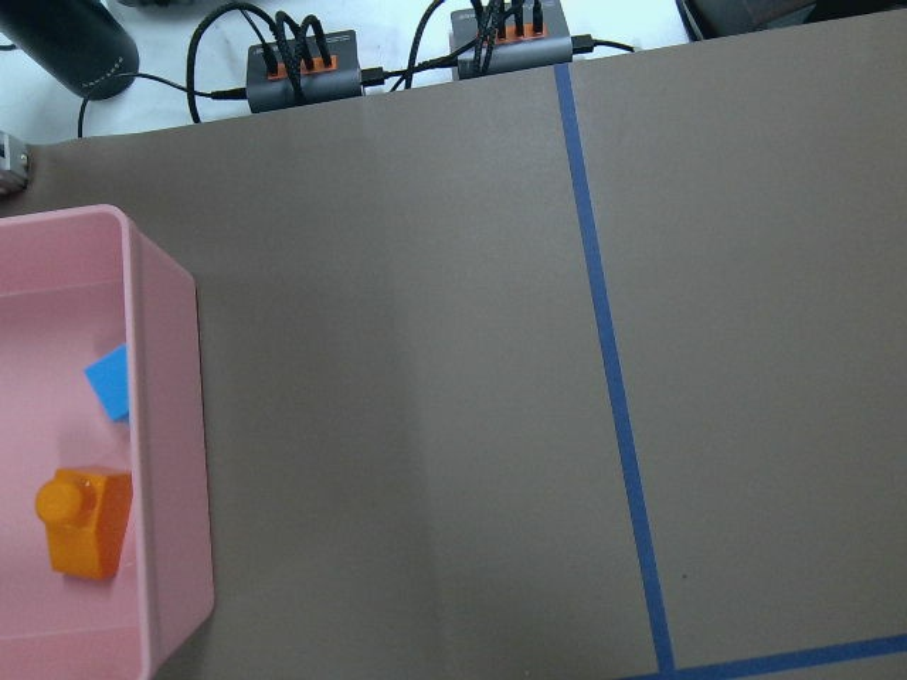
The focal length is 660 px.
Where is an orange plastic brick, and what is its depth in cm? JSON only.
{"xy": [82, 503], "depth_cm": 36.4}
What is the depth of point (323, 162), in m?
0.448
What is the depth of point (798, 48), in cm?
44.7
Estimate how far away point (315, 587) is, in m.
0.405
